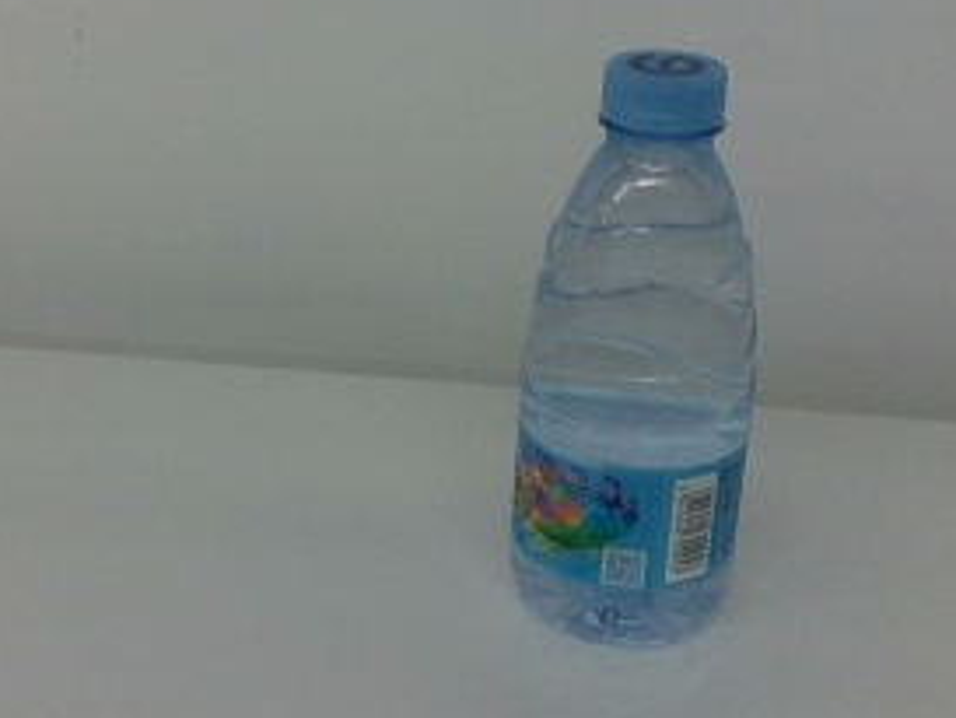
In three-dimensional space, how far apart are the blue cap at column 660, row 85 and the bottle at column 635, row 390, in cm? About 8.4 cm
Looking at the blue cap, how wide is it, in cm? About 3.2 cm
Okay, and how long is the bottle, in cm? About 17.3 cm
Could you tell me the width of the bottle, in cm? About 6.3 cm
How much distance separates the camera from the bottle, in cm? About 44.2 cm
